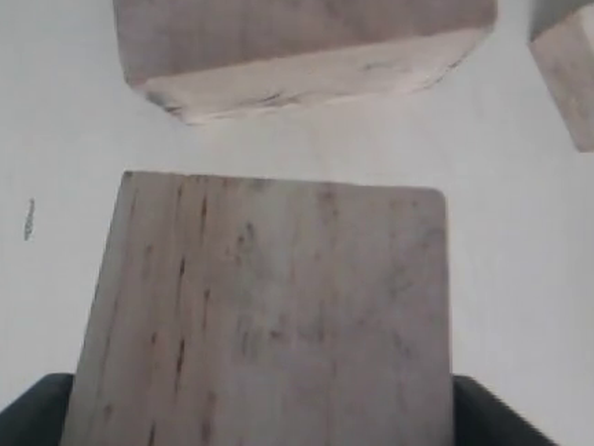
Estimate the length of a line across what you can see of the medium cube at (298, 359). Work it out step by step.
True size ≈ 5.3 cm
Edge pixels: (85, 341), (450, 372)
Apparent size = √((450 - 85)² + (372 - 341)²) = 366 px
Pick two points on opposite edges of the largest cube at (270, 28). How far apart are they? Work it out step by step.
True size ≈ 7.7 cm
Edge pixels: (117, 28), (491, 28)
Apparent size = 491 - 117 = 374 px
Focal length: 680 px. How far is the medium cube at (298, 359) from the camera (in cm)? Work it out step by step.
Depth = focal length · true size / apparent size = 680 · 5.3 / 366 = 9.8 cm
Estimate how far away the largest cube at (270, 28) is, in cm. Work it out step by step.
Depth = focal length · true size / apparent size = 680 · 7.7 / 374 = 14.0 cm
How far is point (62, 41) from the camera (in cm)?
22.6
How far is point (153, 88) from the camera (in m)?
0.152
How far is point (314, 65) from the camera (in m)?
0.152
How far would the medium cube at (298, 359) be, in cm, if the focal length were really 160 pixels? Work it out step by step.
Depth = focal length · true size / apparent size = 160 · 5.3 / 366 = 2.3 cm
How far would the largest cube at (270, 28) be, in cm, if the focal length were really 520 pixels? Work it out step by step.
Depth = focal length · true size / apparent size = 520 · 7.7 / 374 = 10.7 cm
